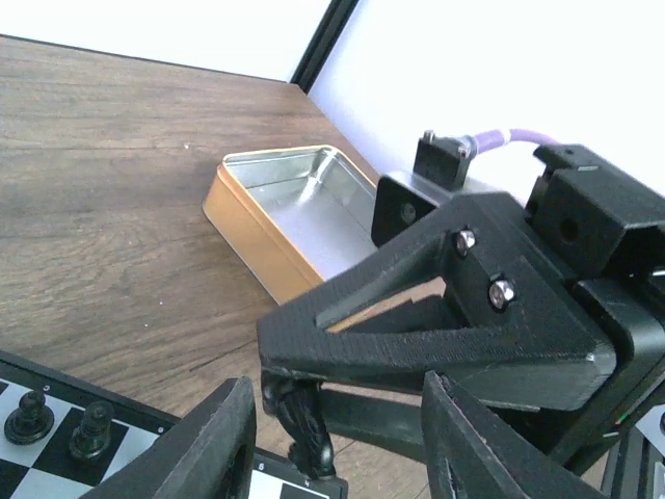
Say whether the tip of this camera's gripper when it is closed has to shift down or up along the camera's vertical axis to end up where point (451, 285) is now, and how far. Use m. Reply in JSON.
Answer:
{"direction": "up", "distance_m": 0.025}

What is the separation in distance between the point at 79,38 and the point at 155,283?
1.232 feet

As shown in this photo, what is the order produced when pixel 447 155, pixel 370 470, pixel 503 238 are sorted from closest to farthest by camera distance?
pixel 503 238 < pixel 447 155 < pixel 370 470

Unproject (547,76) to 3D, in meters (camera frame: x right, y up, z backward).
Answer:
(0.275, 0.231, -0.528)

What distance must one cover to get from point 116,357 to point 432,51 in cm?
59.1

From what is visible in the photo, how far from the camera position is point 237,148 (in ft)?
1.619

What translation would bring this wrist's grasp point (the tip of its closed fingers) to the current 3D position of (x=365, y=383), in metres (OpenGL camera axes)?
(0.006, 0.003, -0.004)

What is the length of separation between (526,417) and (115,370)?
0.239 metres

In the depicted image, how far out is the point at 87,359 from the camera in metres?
0.251

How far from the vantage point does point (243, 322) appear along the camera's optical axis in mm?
329

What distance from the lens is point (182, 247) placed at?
1.141 feet

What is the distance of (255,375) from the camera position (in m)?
0.303

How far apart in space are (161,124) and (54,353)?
0.289 m

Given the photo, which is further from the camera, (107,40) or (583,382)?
(107,40)

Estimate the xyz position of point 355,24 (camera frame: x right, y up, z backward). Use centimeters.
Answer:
(3.3, 39.0, -69.0)

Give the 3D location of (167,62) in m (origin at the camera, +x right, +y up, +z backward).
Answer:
(-0.244, 0.275, -0.583)

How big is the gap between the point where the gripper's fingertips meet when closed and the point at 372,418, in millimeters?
27

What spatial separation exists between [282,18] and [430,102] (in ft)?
0.898

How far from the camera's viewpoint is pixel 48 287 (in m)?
0.267

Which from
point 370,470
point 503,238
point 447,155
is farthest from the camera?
point 370,470

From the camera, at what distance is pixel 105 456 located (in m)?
0.208

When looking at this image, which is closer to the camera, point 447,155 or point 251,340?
point 447,155

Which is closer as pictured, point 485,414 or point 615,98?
point 485,414

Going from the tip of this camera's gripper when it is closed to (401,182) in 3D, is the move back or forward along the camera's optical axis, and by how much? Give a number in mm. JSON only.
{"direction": "forward", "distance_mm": 84}

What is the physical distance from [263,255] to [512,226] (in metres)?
0.264

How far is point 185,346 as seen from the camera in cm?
29.0

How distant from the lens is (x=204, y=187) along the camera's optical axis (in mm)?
413
